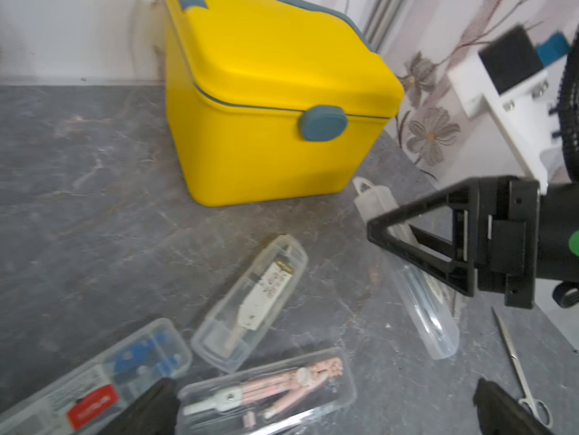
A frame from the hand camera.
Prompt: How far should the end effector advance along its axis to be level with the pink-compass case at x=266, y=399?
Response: 3.4 in

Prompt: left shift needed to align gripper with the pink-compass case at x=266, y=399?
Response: yes

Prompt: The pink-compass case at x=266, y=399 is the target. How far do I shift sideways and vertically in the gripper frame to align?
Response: left by 1.8 in, down by 5.1 in

